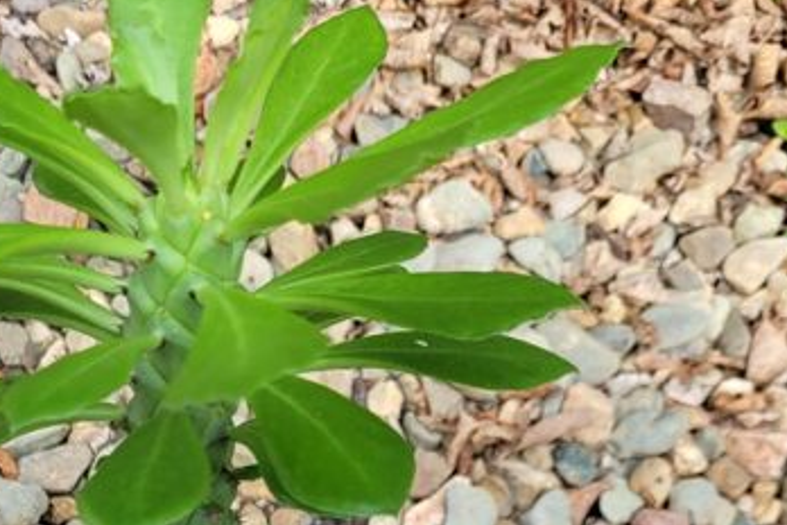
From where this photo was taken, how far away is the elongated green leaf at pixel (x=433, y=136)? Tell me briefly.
The depth is 38.1 centimeters.
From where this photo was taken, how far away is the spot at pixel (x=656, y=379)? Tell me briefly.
The depth is 70.8 centimeters.
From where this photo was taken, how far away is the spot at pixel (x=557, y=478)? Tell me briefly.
The depth is 68.9 centimeters.
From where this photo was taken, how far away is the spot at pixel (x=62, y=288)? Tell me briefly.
The depth is 43.5 centimeters.
